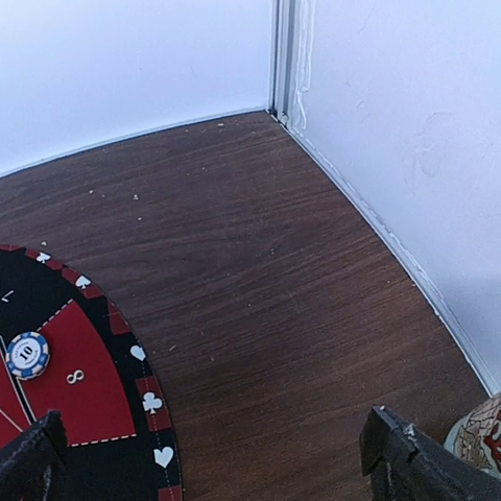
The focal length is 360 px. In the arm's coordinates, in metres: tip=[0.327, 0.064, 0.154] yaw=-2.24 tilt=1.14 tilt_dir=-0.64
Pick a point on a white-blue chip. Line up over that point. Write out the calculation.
White-blue chip: pixel (26, 359)
Spot straight below the gripper: (231, 476)
Gap right in the image ≈ -0.160 m
Gap up in the image ≈ 0.079 m
Image right, in the arm's axes = (cos(yaw), sin(yaw)) = (cos(-2.24), sin(-2.24)) = (-0.620, -0.784)
Image up, in the arm's axes = (-sin(yaw), cos(yaw)) = (0.784, -0.620)
Move = gap right * image right + gap up * image up = -0.160 * (-0.620, -0.784) + 0.079 * (0.784, -0.620) = (0.161, 0.076) m
New position = tip + move = (0.327, 0.064) + (0.161, 0.076) = (0.488, 0.140) m
Distance to move = sqrt(0.161^2 + 0.076^2) = 0.178 m
Already lined up (within 0.02 m)? 0.178 >= 0.02, so no
